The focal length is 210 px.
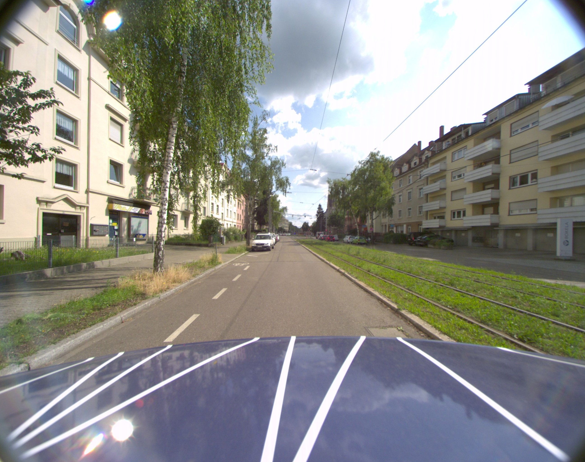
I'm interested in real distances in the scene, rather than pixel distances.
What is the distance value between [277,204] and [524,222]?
48.3 m

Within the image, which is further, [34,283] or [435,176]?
[435,176]

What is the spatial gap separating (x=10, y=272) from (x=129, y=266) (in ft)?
10.2

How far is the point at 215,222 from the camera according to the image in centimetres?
2345

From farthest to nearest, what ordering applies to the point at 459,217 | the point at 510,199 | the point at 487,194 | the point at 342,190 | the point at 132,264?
the point at 342,190, the point at 459,217, the point at 487,194, the point at 510,199, the point at 132,264

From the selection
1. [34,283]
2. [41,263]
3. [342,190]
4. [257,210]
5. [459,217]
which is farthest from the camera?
[257,210]

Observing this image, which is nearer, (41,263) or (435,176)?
(41,263)

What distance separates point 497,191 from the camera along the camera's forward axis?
22862mm

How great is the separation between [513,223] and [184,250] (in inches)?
1271

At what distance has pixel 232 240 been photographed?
27.5m

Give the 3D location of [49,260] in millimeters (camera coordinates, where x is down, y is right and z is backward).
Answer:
(1081, -8741, -7456)

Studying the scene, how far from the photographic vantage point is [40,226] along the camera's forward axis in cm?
1107

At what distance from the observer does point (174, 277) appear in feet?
20.4

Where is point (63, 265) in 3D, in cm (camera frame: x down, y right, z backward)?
(116, -764, -690)

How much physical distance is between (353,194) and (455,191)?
46.8ft

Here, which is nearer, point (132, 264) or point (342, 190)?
point (132, 264)

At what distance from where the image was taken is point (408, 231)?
131 ft

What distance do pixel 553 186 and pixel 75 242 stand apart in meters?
36.7

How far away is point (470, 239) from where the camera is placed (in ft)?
86.9

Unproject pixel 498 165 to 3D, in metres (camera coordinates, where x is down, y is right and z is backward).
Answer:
(-7.85, 24.61, -24.54)

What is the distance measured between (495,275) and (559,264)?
31.8 feet

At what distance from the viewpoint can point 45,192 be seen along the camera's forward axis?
11.3 m

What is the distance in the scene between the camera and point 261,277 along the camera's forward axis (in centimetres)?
784
